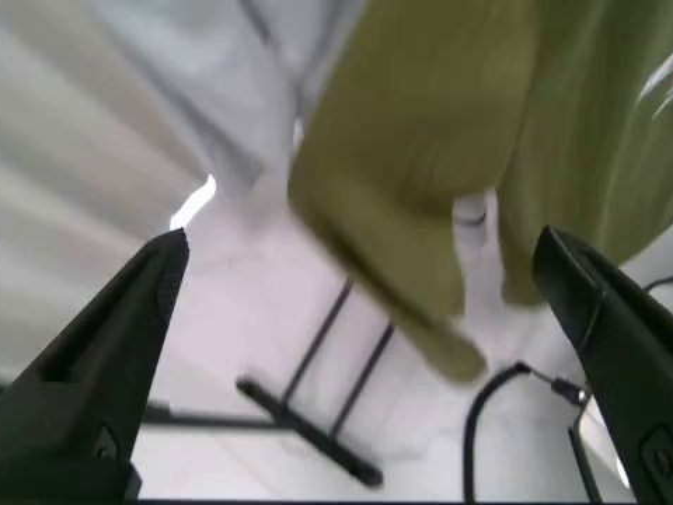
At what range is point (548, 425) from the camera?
2.803 ft

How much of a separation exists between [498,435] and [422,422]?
14.7cm

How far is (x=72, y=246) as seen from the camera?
3.673 feet

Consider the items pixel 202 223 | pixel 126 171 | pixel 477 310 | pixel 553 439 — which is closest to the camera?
pixel 553 439

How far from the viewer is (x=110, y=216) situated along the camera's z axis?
1.158m

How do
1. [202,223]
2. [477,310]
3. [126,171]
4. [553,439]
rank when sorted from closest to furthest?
[553,439] < [477,310] < [126,171] < [202,223]

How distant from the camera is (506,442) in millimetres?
870

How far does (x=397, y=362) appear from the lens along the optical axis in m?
1.004

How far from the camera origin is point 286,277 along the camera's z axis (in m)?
1.188

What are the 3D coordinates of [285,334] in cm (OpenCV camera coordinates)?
(-12.7, 20.4, 112.7)

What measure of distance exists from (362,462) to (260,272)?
54.2cm

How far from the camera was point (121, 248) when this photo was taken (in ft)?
4.038

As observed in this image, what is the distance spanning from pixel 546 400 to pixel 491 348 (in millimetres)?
139

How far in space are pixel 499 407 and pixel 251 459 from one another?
1.845ft

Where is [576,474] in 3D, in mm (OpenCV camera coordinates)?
(426, 394, 808)

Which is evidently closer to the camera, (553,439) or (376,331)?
(553,439)

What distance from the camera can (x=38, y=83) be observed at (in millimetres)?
916

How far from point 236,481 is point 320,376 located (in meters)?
0.308

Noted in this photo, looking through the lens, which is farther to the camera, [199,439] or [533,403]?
[199,439]

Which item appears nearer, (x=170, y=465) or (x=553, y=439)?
(x=553, y=439)

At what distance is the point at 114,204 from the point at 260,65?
0.825 meters

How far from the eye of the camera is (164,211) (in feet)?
4.319

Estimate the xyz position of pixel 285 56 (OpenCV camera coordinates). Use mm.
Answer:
(-55, -211, 488)
